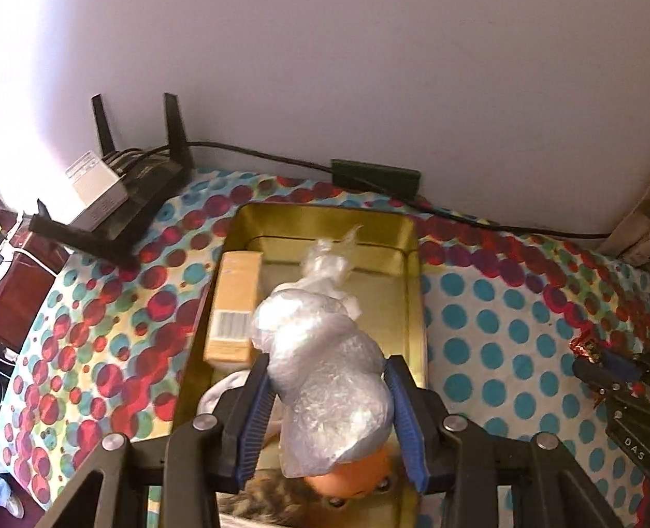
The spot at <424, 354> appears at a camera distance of 20 centimetres.
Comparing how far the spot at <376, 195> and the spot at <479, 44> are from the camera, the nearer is the spot at <479, 44>.
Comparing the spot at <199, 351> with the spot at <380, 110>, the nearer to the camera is the spot at <199, 351>.
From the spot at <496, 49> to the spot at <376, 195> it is 21 centimetres.
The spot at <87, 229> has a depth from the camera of 28 centimetres.
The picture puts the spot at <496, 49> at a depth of 20 centimetres.
